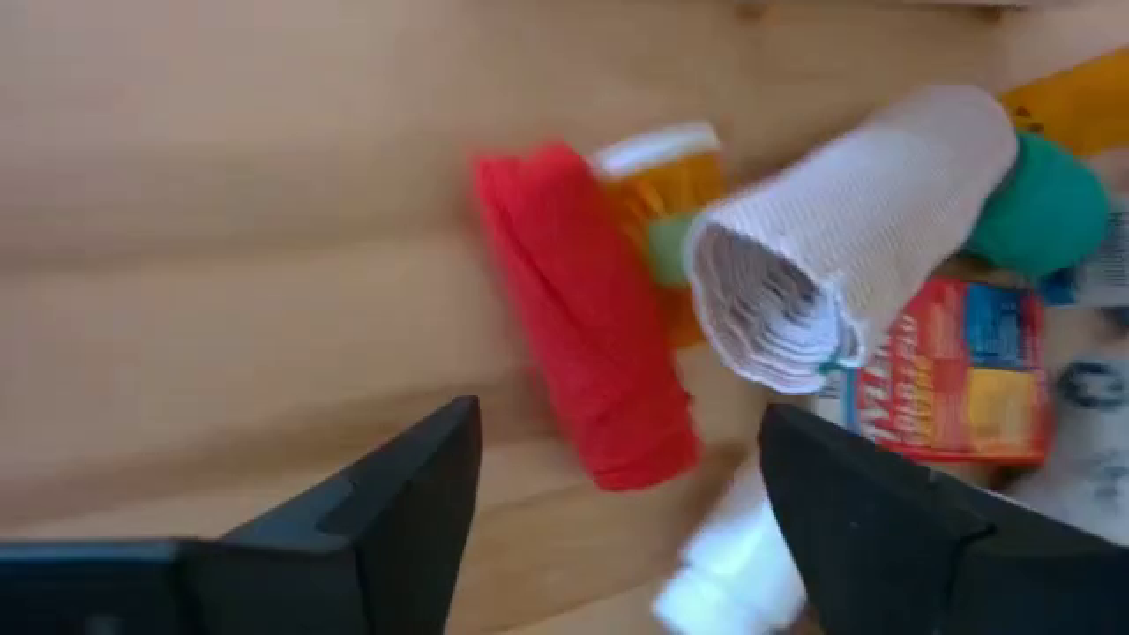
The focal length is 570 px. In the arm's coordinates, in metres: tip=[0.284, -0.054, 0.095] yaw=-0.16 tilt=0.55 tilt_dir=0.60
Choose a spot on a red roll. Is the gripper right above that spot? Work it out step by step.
Red roll: at (583, 318)
Where the gripper would land: (489, 384)
Error right in the picture ≈ 0.020 m
Error up in the picture ≈ 0.021 m
Picture right, in the arm's axes = (cos(yaw), sin(yaw)) = (cos(-0.16), sin(-0.16)) = (0.987, -0.159)
Picture up, in the arm's axes = (-sin(yaw), cos(yaw)) = (0.159, 0.987)
Move = error right × picture right + error up × picture up = 0.020 × (0.987, -0.159) + 0.021 × (0.159, 0.987) = (0.023, 0.018) m
Target = tip + move = (0.284, -0.054) + (0.023, 0.018) = (0.307, -0.036) m
Distance to move = √(0.023² + 0.018²) = 0.029 m
Lined up (within 0.02 m)? 0.029 ≥ 0.02, so no
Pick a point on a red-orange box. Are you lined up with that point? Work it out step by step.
Red-orange box: at (962, 369)
Where the gripper would land: (489, 384)
Error right in the picture ≈ 0.196 m
Error up in the picture ≈ 0.001 m
Picture right, in the arm's axes = (cos(yaw), sin(yaw)) = (cos(-0.16), sin(-0.16)) = (0.987, -0.159)
Picture up, in the arm's axes = (-sin(yaw), cos(yaw)) = (0.159, 0.987)
Move = error right × picture right + error up × picture up = 0.196 × (0.987, -0.159) + 0.001 × (0.159, 0.987) = (0.194, -0.030) m
Target = tip + move = (0.284, -0.054) + (0.194, -0.030) = (0.478, -0.084) m
Distance to move = √(0.194² + (-0.030)²) = 0.196 m
Lined up (within 0.02 m)? 0.196 ≥ 0.02, so no
